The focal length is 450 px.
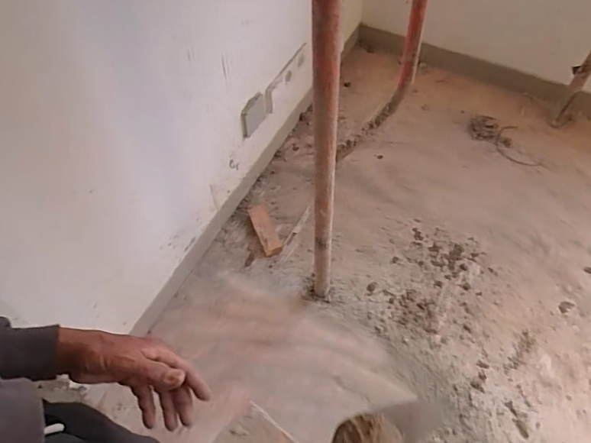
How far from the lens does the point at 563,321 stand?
1.261 m

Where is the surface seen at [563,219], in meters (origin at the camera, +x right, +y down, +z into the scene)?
(0.861, -0.006, 1.430)

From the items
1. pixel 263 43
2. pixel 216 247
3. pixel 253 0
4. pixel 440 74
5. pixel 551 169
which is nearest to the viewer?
pixel 253 0

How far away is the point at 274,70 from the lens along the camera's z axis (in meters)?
1.278

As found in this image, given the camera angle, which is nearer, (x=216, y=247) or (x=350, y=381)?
(x=350, y=381)

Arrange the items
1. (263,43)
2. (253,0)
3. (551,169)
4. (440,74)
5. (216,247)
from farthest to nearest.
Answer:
(440,74)
(551,169)
(216,247)
(263,43)
(253,0)

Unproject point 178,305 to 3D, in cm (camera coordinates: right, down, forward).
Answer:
(-33.8, 24.1, 128.6)

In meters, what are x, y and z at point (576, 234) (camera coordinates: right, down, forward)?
(0.881, 0.042, 1.401)

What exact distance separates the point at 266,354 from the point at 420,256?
1.805 feet

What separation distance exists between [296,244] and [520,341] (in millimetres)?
684

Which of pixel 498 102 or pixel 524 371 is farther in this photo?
pixel 498 102

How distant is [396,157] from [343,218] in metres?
0.308

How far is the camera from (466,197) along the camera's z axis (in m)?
1.478

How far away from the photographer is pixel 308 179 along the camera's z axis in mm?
1473

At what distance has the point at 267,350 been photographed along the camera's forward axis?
47.72 inches

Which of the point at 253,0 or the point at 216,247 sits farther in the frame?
the point at 216,247

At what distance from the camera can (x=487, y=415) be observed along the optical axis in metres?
1.131

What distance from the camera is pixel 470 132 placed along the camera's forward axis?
160.3 centimetres

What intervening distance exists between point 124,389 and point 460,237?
3.493ft

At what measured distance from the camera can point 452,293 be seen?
51.26 inches

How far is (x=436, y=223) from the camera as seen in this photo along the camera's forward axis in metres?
1.427

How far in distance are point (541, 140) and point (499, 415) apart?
966 mm

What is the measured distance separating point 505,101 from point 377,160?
0.570m
